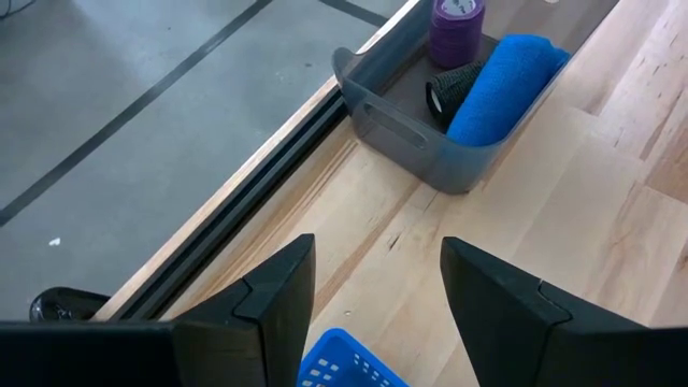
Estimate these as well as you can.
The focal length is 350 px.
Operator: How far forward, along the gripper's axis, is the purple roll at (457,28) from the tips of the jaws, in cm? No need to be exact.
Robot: about 24 cm
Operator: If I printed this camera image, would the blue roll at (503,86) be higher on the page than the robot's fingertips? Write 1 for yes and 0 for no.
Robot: 1
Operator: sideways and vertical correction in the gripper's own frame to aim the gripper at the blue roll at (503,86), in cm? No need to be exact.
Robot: 10 cm to the right, 5 cm up
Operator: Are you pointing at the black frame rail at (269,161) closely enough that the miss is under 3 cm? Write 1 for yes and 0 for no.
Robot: 0
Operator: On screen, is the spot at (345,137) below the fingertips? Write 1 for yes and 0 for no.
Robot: 0
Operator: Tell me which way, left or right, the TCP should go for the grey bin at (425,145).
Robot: right
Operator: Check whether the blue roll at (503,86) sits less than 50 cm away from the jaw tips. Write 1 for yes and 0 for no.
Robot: 1
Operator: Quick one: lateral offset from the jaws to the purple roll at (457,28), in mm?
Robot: 85 mm to the right
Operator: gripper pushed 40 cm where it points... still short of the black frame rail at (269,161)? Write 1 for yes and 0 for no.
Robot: 0
